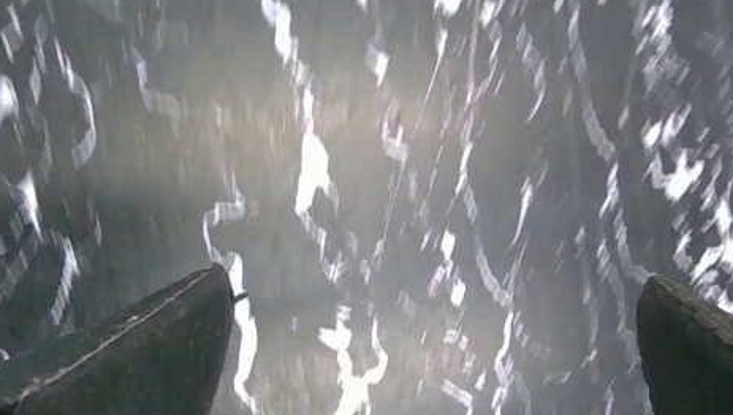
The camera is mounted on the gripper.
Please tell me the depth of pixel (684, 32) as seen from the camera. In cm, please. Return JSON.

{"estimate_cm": 33.6}

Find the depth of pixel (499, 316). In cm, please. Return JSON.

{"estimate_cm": 30.9}

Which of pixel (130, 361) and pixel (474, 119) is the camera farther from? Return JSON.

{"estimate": "pixel (474, 119)"}

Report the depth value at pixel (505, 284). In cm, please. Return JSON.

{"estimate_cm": 30.9}

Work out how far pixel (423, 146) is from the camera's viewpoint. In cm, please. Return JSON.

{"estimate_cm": 29.6}

